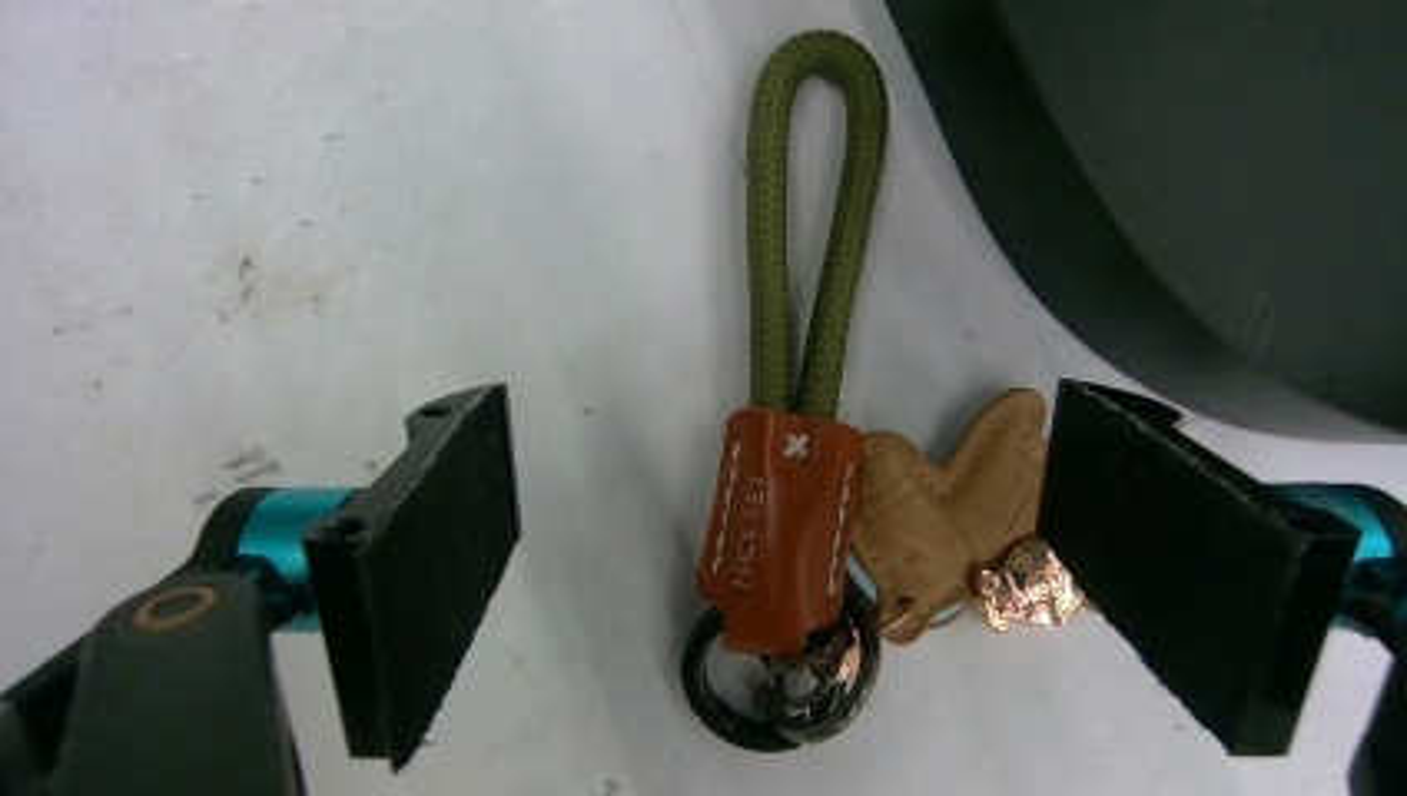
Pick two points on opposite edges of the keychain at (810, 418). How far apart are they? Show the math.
Actual span ≈ 12.1 cm
Opposite edges: (769, 752), (857, 45)
Span in the image = √((857 − 769)² + (752 − 45)²) = 712 px
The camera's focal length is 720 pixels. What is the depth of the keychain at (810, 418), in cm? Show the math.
Distance from the camera = focal length × actual span / span in the image = 720 × 12.1 / 712 = 12.2 cm
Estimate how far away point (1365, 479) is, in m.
0.131
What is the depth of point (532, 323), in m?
0.126
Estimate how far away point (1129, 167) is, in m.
0.129
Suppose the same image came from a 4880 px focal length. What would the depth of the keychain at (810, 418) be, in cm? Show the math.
Distance from the camera = focal length × actual span / span in the image = 4880 × 12.1 / 712 = 82.9 cm
